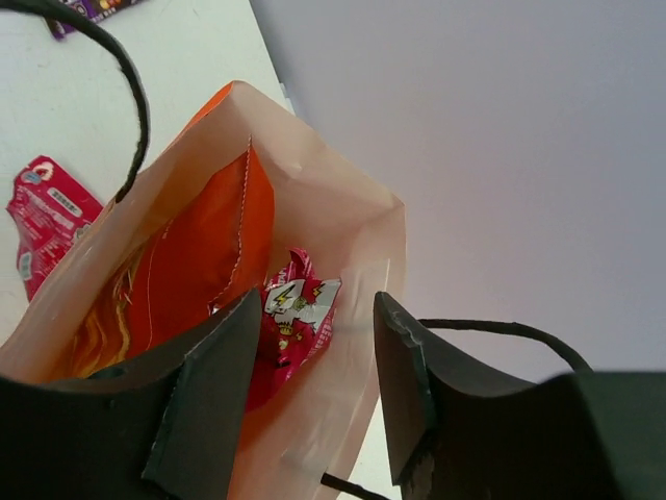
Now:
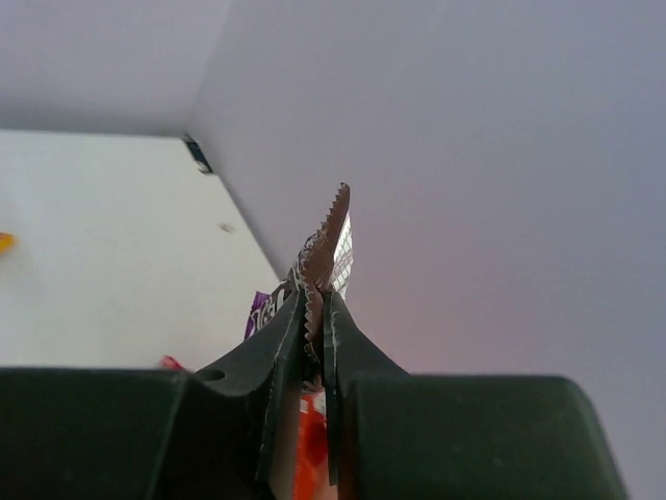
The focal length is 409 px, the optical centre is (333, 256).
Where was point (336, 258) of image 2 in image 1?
moved
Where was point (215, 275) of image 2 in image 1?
[169, 42]
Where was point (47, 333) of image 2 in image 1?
out of view
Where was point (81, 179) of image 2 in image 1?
out of view
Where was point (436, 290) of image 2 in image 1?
[540, 127]
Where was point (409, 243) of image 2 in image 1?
[516, 22]
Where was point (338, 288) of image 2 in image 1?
moved
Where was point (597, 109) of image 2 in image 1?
out of view
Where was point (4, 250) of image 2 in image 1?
out of view
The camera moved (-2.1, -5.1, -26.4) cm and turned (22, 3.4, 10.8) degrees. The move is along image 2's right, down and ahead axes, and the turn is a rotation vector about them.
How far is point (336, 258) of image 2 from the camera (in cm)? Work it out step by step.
In image 1: it moved, so can't triangulate
Depth ≈ 13.9 cm
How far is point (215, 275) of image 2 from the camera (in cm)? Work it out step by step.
In image 1: (169, 42)
Lens distortion: small
Without the rotation = (169, 42) rotated by (-22, -3.4, -10.8) degrees = (137, 245)
Shift in x = 137 - 215 = -78 px
Pixels from centre = 137 - 333 = -196 px
Depth = (focal length · move right - pixels from centre · move ahead) / shift = (409 · (-2.1) - (-196) · (-26.4)) / (-78) = (-858.9 - 5174.4) / (-78) = -6033.3 / (-78) = 77.4 cm
